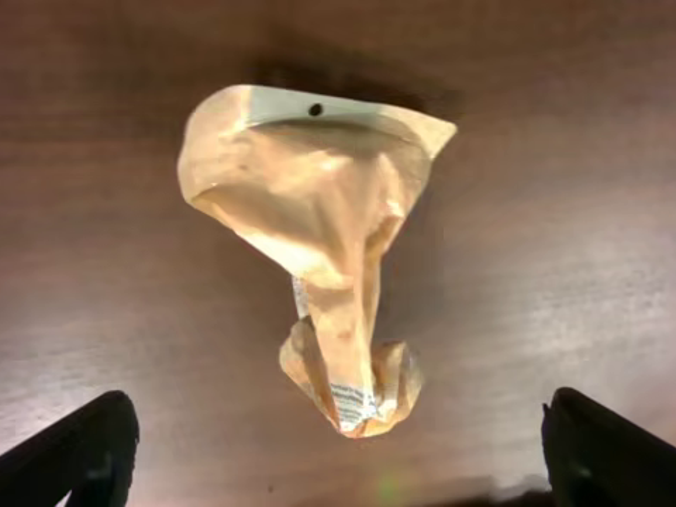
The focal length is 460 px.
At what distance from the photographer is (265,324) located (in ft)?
0.958

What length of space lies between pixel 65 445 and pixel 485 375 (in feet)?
0.990

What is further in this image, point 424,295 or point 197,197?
point 424,295

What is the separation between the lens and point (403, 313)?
0.303 m

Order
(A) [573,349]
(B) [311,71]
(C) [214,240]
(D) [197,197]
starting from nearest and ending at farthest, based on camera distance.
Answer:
(D) [197,197] < (B) [311,71] < (C) [214,240] < (A) [573,349]

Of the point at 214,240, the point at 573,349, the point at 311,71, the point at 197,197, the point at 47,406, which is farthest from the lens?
the point at 573,349

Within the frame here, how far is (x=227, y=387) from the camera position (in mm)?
303

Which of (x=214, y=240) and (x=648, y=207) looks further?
(x=648, y=207)

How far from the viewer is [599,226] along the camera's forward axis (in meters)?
0.302

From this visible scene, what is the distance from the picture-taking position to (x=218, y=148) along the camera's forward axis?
21.7 centimetres

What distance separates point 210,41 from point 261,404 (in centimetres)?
22.5

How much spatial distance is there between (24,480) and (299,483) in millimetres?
306

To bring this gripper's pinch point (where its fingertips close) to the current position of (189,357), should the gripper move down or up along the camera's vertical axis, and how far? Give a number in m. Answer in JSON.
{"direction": "down", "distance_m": 0.032}

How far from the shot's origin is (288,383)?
0.309 m

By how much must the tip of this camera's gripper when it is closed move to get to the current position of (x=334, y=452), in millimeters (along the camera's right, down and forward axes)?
(-5, 111, 237)

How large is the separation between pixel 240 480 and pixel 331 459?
6.7 centimetres

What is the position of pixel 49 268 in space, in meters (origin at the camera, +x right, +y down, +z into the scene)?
(-0.163, 0.008, 0.264)

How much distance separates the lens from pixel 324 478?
33.9cm

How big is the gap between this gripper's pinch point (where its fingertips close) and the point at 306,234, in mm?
140

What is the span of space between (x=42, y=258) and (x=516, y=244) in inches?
11.27

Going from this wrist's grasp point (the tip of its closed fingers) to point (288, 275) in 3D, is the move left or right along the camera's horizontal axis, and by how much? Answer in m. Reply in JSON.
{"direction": "left", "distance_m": 0.033}

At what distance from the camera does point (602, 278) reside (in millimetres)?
315

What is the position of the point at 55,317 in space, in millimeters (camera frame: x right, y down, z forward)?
(-166, 38, 273)

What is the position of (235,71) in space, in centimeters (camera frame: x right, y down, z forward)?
(-5.4, -9.6, 24.3)

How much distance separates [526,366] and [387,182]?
191mm

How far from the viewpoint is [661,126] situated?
0.933 ft
